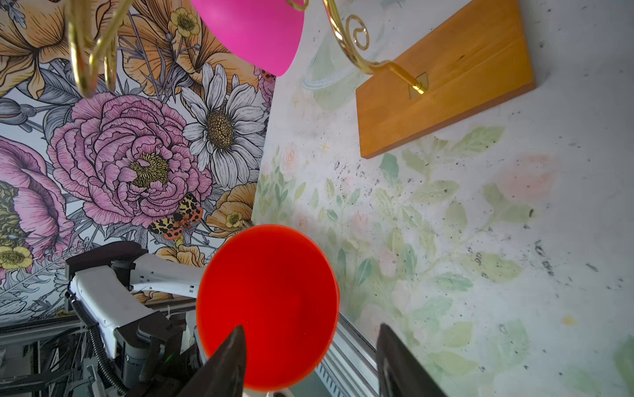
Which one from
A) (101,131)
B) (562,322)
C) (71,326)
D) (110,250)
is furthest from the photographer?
(71,326)

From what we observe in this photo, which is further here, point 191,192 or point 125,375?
point 191,192

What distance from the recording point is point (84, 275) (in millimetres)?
382

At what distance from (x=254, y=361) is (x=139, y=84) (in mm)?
700

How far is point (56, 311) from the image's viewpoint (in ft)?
1.970

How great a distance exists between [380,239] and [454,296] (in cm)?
12.2

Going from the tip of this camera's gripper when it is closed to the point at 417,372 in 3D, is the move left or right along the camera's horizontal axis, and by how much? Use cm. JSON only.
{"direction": "right", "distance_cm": 3.3}

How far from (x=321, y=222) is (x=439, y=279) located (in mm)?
247

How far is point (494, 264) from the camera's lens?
246 mm

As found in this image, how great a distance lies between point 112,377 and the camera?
311 mm

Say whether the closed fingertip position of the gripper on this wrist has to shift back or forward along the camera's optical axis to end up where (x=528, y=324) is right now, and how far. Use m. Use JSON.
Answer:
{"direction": "forward", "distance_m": 0.127}

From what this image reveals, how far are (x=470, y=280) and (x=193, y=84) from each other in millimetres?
752

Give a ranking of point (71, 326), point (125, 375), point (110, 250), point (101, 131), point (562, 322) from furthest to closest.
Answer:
point (71, 326), point (101, 131), point (110, 250), point (125, 375), point (562, 322)

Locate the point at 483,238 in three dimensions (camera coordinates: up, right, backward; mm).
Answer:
(-30, 199, -254)

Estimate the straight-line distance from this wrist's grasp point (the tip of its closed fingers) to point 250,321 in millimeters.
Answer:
76

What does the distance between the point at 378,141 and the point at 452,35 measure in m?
0.143

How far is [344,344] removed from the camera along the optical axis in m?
0.405

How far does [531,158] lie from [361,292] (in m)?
0.280

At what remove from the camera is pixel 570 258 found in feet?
0.664

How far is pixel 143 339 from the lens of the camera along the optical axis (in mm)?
302

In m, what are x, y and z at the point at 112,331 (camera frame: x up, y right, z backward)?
(-0.162, -0.284, -0.317)

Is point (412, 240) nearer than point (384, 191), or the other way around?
point (412, 240)

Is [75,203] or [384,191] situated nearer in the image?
[384,191]

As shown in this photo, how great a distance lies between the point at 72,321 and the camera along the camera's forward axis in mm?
623

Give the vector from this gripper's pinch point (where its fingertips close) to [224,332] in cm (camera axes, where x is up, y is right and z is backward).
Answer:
(-2.4, -5.5, -5.1)

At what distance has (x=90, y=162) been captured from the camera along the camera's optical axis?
1.808ft

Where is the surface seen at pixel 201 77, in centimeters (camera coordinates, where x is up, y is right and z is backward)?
(35.2, -30.9, -63.1)
